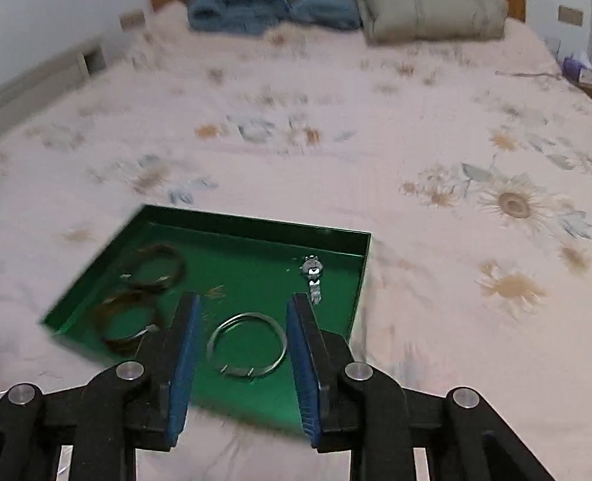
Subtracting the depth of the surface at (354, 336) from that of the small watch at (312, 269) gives 6 cm.
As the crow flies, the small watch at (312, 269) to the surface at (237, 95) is 60 cm.
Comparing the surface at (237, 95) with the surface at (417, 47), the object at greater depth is the surface at (417, 47).
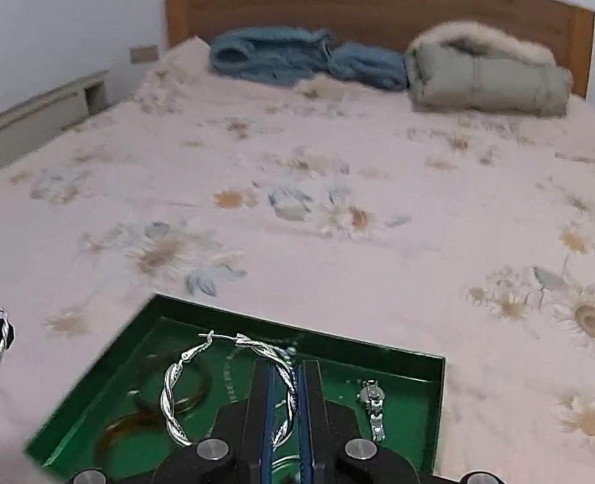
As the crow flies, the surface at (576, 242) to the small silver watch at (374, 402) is 46 cm.
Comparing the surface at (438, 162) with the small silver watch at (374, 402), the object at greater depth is the surface at (438, 162).
